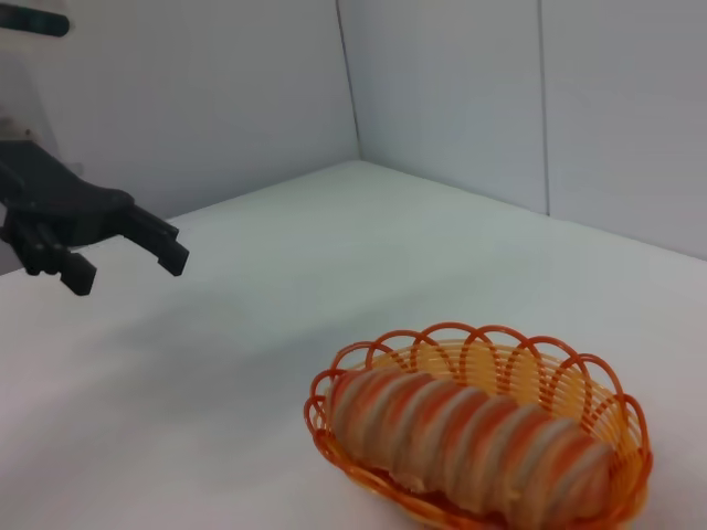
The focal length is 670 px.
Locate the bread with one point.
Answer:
(470,441)

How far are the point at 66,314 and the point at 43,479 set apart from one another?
26.6 cm

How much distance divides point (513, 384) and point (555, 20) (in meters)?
0.350

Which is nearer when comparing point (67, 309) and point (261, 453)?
point (261, 453)

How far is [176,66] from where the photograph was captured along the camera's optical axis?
865 millimetres

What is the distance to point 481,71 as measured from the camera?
2.263 ft

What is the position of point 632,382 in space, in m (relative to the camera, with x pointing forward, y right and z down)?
(0.408, 0.164, 0.070)

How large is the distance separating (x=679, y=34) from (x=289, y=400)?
37.7 cm

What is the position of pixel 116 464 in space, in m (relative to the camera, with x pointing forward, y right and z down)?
(0.428, -0.155, 0.125)

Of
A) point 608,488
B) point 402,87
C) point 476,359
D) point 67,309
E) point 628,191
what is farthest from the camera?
point 402,87

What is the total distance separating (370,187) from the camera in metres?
0.866

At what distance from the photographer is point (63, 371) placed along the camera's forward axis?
1.817 feet

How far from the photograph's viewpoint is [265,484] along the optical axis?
1.265 ft

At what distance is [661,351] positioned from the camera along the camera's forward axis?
43.0 centimetres

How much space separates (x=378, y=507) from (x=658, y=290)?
280mm

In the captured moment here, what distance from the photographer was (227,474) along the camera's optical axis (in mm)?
399

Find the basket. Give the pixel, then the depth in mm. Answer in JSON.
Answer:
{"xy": [621, 412], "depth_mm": 322}

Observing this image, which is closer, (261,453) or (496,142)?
(261,453)

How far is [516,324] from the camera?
49.2 cm
